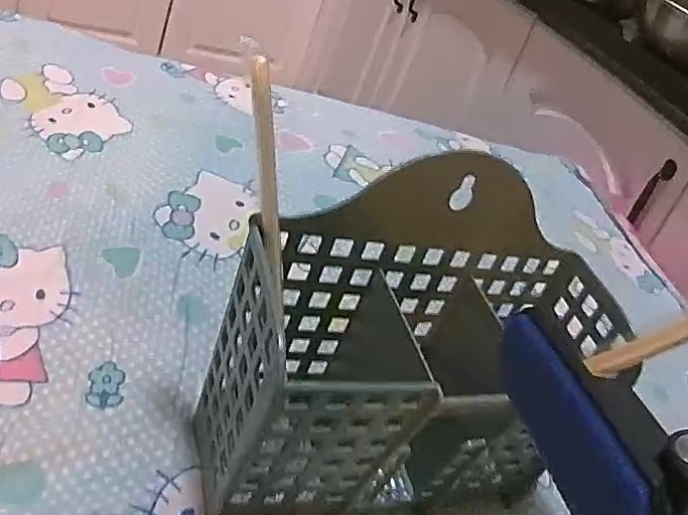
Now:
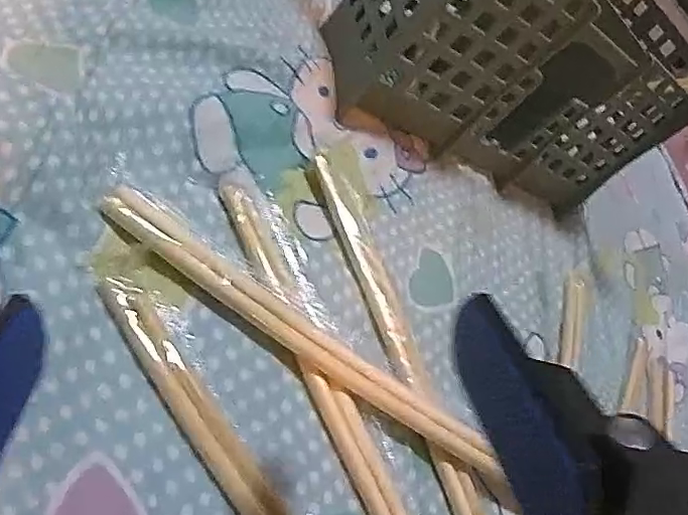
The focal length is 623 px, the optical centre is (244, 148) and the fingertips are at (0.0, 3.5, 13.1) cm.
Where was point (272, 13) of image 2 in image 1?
[126, 441]
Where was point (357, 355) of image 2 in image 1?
out of view
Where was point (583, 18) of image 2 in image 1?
[428, 402]
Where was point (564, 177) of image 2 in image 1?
[493, 483]
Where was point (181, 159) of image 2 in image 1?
out of view
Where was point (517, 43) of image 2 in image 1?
[361, 444]
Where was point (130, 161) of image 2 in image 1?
out of view
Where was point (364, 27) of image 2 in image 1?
[213, 439]
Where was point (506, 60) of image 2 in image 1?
[358, 457]
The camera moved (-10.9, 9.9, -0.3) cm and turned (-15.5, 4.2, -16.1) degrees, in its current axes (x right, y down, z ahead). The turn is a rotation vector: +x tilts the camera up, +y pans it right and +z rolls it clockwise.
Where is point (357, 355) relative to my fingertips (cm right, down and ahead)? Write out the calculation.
Match in image 1: out of view, so can't triangulate
Depth by eye: about 17.4 cm
Right of the camera: about 3.3 cm
Down from the camera: about 6.1 cm
From the fingertips = (right, down, depth) - fingertips = (3.3, 6.1, 17.4) - (0.0, 3.5, 13.1) = (3.3, 2.6, 4.3) cm
Between the fingers? no
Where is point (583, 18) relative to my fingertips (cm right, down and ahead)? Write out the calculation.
Match in image 1: (428, 402)
Lens distortion: too large to triangulate
Depth by eye: about 22.4 cm
Right of the camera: about 13.9 cm
Down from the camera: about -5.3 cm
From the fingertips = (right, down, depth) - fingertips = (13.9, -5.3, 22.4) - (0.0, 3.5, 13.1) = (13.9, -8.8, 9.3) cm
Between the fingers? no
